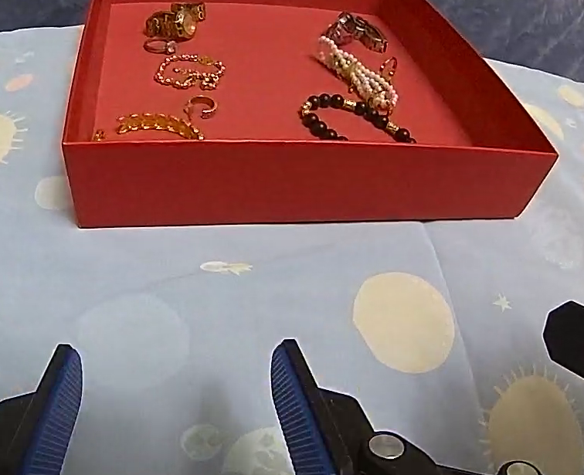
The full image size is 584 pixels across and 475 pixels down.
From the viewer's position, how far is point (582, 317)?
121 millimetres

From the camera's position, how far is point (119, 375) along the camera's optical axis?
0.16m

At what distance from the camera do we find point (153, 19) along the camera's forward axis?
0.995 ft

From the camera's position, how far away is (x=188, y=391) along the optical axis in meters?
0.16

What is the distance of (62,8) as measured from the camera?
25.50 inches

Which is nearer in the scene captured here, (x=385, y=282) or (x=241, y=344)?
(x=241, y=344)

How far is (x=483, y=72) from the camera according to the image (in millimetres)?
277

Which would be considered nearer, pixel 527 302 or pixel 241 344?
pixel 241 344

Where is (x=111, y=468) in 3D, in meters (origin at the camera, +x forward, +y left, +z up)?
(0.139, 0.057, -0.078)

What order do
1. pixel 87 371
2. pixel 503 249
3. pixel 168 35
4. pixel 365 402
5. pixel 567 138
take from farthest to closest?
pixel 567 138
pixel 168 35
pixel 503 249
pixel 365 402
pixel 87 371

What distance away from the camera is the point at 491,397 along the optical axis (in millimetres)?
191

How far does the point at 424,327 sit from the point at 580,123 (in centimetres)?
31.6

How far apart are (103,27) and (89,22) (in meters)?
0.06

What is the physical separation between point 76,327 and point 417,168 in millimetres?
159

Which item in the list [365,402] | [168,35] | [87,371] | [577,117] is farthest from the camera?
[577,117]

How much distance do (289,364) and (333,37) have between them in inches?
11.36

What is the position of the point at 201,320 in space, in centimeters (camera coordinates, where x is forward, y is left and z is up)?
(18.2, 3.5, -3.3)

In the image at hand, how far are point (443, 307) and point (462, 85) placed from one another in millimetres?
166

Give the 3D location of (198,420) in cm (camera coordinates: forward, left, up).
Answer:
(15.7, 3.1, -6.5)

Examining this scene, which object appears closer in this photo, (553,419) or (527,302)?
(553,419)

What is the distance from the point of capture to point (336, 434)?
8.7 centimetres

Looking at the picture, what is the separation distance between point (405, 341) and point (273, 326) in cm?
5.8

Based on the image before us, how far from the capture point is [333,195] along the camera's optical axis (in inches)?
8.41
